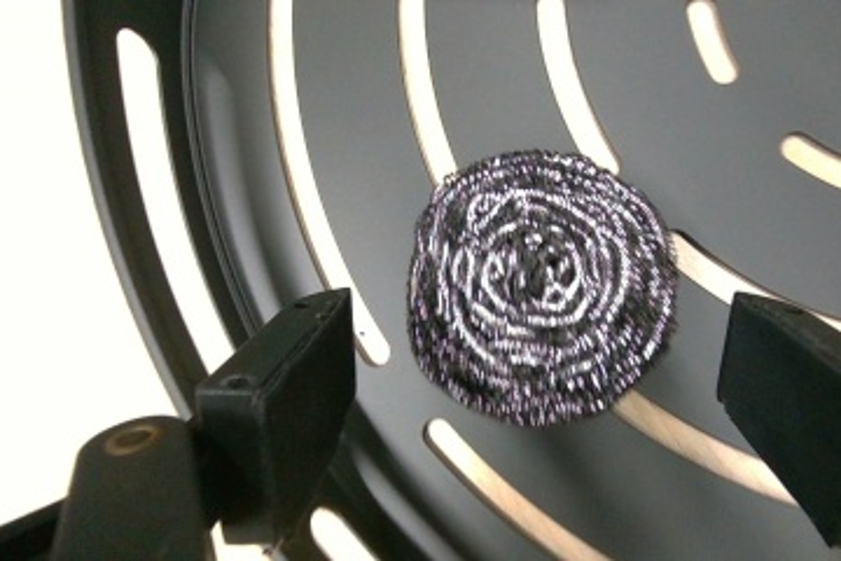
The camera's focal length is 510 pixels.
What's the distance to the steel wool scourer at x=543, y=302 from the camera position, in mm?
99 millimetres
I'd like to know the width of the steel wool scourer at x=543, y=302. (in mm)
55 millimetres
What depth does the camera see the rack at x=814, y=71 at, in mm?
133 millimetres
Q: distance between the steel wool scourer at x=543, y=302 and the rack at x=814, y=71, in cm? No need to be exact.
10 centimetres
